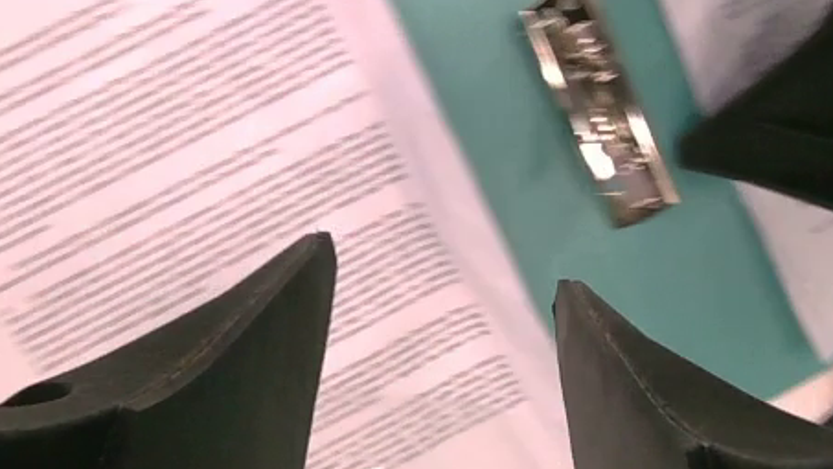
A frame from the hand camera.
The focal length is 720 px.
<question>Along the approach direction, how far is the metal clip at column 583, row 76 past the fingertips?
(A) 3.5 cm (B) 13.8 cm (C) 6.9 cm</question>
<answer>B</answer>
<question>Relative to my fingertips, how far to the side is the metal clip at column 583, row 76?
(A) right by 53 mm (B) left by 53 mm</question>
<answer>A</answer>
